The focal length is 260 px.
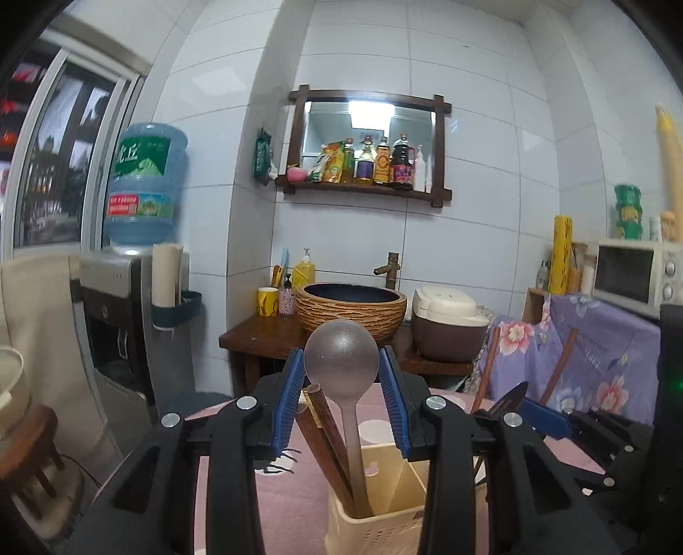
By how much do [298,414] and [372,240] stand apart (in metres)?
1.07

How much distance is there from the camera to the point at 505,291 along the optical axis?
3.624 ft

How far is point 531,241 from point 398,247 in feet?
2.33

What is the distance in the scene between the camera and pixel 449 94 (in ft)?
3.19

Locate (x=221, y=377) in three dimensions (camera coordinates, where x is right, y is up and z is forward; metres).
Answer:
(-0.440, -0.328, 0.843)

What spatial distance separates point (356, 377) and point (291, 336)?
0.74 metres

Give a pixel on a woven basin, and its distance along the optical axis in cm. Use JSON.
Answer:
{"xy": [350, 309], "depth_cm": 73.3}

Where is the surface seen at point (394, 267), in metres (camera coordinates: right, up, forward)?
(0.212, 0.081, 1.047)

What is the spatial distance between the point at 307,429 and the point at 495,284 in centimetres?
125.2

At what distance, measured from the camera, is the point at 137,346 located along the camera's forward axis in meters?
0.56

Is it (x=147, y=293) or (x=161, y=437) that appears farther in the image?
(x=147, y=293)

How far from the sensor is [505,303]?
111.4cm

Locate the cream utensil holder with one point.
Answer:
[379, 530]

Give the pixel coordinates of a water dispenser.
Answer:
(127, 299)

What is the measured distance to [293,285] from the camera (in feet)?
3.60

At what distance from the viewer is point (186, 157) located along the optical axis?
0.73 m

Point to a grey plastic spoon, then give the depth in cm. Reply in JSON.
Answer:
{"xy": [341, 351], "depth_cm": 12.1}

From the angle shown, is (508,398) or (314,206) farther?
(314,206)

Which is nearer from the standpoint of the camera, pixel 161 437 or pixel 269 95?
pixel 161 437

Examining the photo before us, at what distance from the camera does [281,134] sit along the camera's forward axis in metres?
1.05

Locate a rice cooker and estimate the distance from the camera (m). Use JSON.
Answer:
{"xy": [448, 324], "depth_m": 0.654}

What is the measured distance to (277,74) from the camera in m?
0.83
